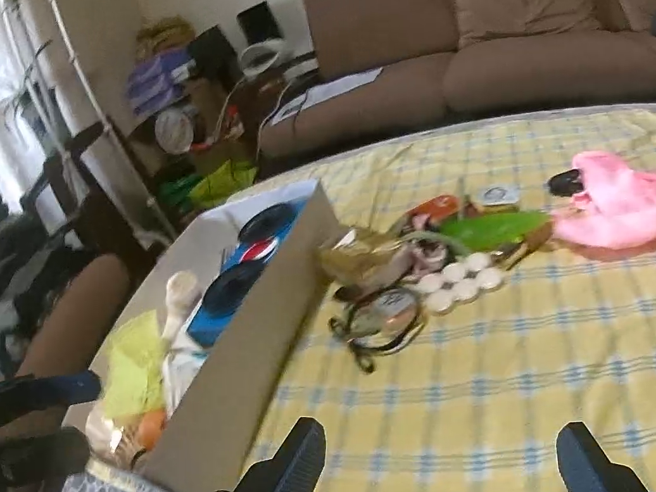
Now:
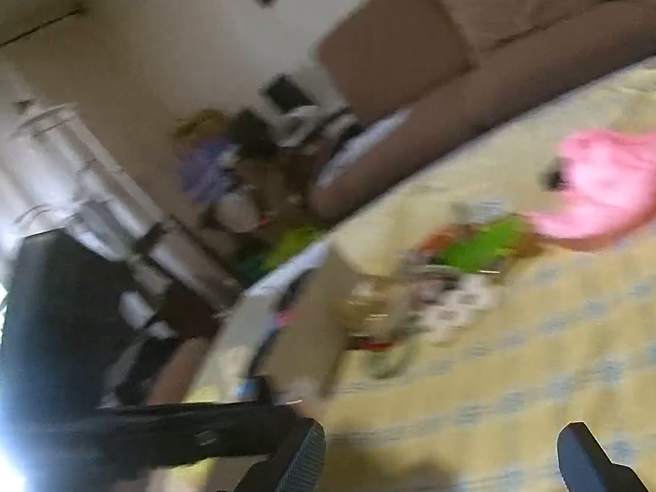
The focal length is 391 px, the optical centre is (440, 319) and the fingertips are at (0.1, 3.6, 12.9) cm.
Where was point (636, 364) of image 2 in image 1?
[643, 366]
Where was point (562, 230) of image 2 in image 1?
[579, 236]
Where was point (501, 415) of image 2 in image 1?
[511, 391]
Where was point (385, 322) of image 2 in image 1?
[379, 279]
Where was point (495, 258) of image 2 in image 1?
[511, 244]
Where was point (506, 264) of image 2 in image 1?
[518, 251]
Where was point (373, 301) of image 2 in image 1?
[370, 255]
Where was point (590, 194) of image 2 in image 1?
[607, 211]
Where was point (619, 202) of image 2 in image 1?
[633, 227]
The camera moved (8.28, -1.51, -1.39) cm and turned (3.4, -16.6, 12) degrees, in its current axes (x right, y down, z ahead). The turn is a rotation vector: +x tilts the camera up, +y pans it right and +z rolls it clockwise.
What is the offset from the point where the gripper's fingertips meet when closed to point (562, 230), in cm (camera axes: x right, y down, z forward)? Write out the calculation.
Same point in image 1: (579, 236)
Lens distortion: small
Corrected for the turn = (579, 236) rotated by (-3.4, 16.6, -12) degrees = (699, 205)
Disparity in x = 699 - 562 = 137 px
Pixels from centre = 699 - 440 = 259 px
Depth = (focal length × move right - pixels from centre × move ahead) / disparity = (391 × 8.28 - 259 × (-1.39)) / 137 = (3237.48 - (-360.01)) / 137 = 3597.49 / 137 = 26.3 cm
Right of the camera ≈ 8.7 cm
Down from the camera ≈ -6.3 cm
From the fingertips = (right, down, depth) - fingertips = (8.7, -6.3, 26.3) - (0.1, 3.6, 12.9) = (8.6, -9.9, 13.4) cm
If I closed now, would that point be between the fingertips? no
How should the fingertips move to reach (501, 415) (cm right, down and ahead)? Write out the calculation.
Same point in image 1: (511, 391)
Lens distortion: small
Corrected for the turn = (511, 391) rotated by (-3.4, 16.6, -12) degrees = (658, 393)
Disparity in x = 658 - 501 = 157 px
Pixels from centre = 658 - 440 = 218 px
Depth = (focal length × move right - pixels from centre × move ahead) / disparity = (391 × 8.28 - 218 × (-1.39)) / 157 = (3237.48 - (-303.02)) / 157 = 3540.5 / 157 = 22.6 cm
Right of the camera ≈ 3.6 cm
Down from the camera ≈ 5.7 cm
From the fingertips = (right, down, depth) - fingertips = (3.6, 5.7, 22.6) - (0.1, 3.6, 12.9) = (3.5, 2.1, 9.7) cm
If I closed now, would that point be between the fingertips? no
